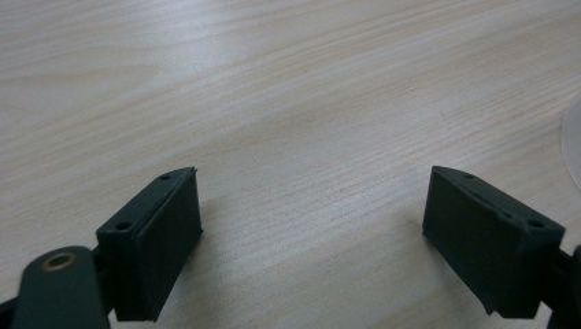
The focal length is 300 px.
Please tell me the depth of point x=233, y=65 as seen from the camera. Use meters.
~0.170 m
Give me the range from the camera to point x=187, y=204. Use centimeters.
~9.0 cm
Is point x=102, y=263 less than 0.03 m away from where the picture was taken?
no
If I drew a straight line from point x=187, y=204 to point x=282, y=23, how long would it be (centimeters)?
~14.3 cm
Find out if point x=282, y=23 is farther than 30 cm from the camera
no
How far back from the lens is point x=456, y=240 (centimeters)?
~8.6 cm
